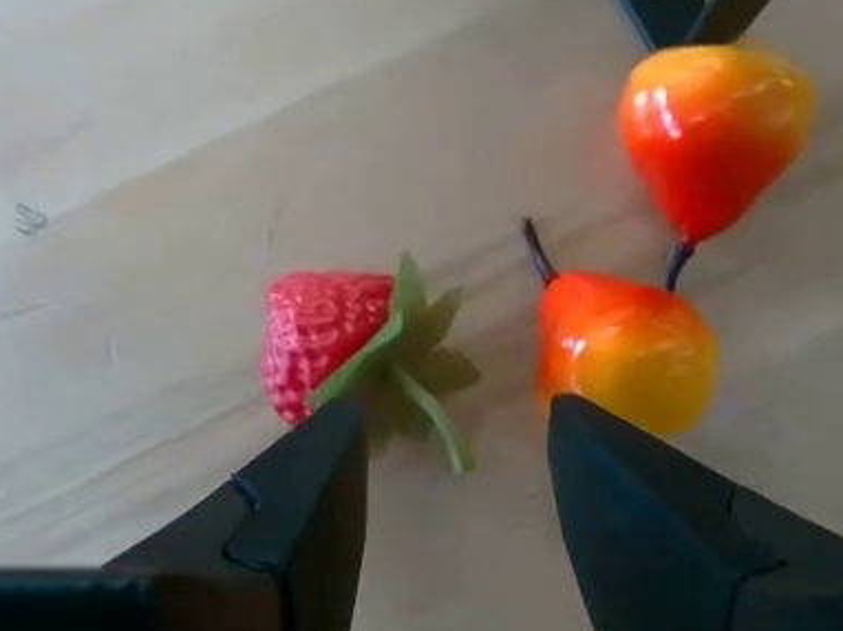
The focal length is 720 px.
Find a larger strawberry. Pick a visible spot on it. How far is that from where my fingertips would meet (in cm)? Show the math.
Where the fingertips would meet: pixel (454, 430), depth ≈ 11.0 cm
Larger strawberry: pixel (356, 329), depth ≈ 12.7 cm
Ahead = object depth - fingertip depth = 12.7 - 11.0 = 1.7 cm
Right of the fingertips ≈ -1.6 cm
Down from the fingertips ≈ -1.5 cm
Distance = √(ahead² + right² + down²) = √(1.7² + (-1.6)² + (-1.5)²) = 2.8 cm
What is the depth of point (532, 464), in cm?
14.1
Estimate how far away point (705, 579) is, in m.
0.06
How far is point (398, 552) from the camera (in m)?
0.14
